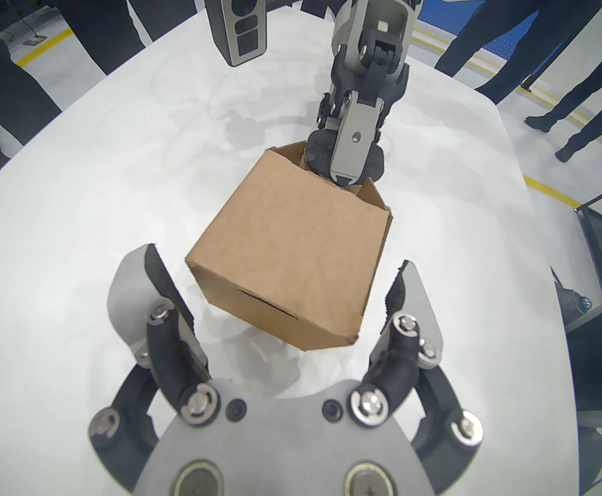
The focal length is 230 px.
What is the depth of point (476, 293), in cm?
21.6
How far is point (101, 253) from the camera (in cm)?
16.0
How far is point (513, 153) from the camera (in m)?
0.366
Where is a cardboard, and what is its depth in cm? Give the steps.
Position in the image: (289, 255)
Edges: (225, 204), (370, 287)
Size in pixels = sqrt((370 - 225)**2 + (287 - 204)**2) = 167 px
True size ~ 7.9 cm
Depth = focal length * true size / size in pixels = 230 * 7.9 / 167 = 10.9 cm
